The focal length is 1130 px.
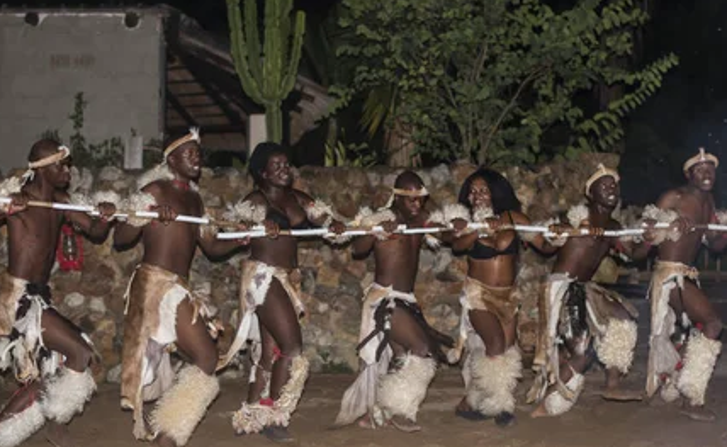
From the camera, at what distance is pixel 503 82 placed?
10.5 metres

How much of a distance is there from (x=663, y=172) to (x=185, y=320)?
16.5 metres

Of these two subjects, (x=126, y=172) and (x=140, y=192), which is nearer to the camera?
(x=140, y=192)

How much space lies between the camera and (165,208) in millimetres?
6877

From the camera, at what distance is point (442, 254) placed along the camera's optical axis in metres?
9.87

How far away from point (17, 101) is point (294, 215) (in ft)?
24.5

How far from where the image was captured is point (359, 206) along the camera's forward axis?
968cm

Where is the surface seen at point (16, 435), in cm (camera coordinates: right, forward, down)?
(-206, 675, 126)

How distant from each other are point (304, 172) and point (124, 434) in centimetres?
311

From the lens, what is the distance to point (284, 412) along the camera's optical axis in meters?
7.24

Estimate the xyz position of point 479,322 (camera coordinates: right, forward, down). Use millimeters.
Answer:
(794, 7675, 672)

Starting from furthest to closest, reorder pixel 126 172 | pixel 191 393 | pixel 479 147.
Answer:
pixel 479 147 → pixel 126 172 → pixel 191 393

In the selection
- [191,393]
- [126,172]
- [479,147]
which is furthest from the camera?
[479,147]

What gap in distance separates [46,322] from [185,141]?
1.39 m

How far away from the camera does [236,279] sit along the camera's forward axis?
9535 millimetres

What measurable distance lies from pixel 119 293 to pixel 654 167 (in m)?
14.4

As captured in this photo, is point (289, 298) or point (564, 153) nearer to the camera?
point (289, 298)

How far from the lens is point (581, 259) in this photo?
26.0ft

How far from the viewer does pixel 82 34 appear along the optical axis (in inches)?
541

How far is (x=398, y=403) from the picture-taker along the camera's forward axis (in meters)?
7.34

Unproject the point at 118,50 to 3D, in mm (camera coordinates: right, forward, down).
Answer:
(-2937, 13690, -2074)

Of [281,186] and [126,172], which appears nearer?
[281,186]

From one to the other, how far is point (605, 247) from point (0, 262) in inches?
184
